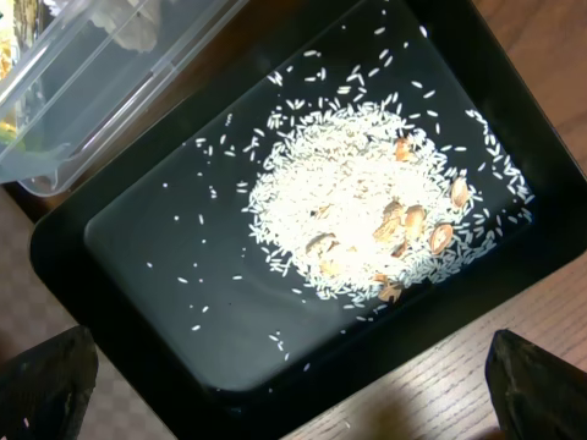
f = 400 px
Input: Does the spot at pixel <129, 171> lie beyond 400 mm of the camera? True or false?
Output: False.
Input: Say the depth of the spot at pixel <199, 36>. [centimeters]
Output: 23.2 cm.
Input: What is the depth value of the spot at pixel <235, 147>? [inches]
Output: 9.5 in.
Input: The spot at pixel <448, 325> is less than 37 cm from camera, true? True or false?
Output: True.
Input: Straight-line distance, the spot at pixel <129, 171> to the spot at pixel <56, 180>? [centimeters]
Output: 5.1 cm.
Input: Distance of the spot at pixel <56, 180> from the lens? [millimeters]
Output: 246 mm.
